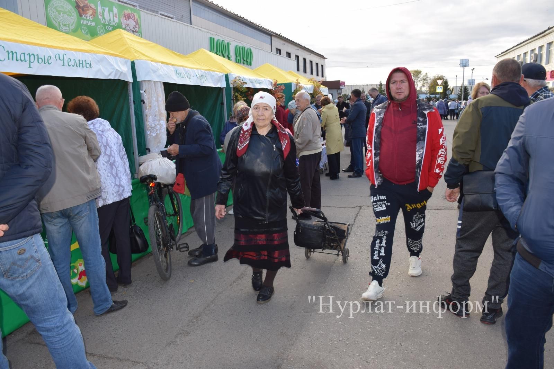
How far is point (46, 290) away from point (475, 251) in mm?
2969

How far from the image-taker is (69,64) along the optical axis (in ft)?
14.7

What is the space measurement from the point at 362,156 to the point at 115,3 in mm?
6456

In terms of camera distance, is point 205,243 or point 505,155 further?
point 205,243

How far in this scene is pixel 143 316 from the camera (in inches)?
141

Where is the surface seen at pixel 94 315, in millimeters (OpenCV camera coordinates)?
(-1646, 1183, 3635)

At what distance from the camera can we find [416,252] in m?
4.01

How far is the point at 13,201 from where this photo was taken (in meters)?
1.89

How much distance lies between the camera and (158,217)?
14.6 ft

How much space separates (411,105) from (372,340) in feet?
6.33

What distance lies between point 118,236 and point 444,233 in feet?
13.3

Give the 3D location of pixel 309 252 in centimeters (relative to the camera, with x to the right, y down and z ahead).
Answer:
(38, 80, 472)

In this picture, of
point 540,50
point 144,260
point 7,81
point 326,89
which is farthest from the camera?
point 540,50

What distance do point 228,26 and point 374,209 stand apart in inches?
847

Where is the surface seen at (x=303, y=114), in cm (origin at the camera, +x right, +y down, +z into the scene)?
(41, -108, 618)

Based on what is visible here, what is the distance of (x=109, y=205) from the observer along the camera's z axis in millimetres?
3902

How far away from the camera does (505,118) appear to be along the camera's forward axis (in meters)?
3.00

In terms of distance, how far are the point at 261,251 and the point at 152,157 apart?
2135mm

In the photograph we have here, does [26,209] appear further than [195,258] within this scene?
No

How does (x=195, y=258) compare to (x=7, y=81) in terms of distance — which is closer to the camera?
(x=7, y=81)

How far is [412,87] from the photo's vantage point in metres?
3.42

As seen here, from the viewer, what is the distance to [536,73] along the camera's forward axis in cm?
359

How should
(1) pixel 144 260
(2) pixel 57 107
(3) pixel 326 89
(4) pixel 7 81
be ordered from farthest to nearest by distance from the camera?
(3) pixel 326 89
(1) pixel 144 260
(2) pixel 57 107
(4) pixel 7 81
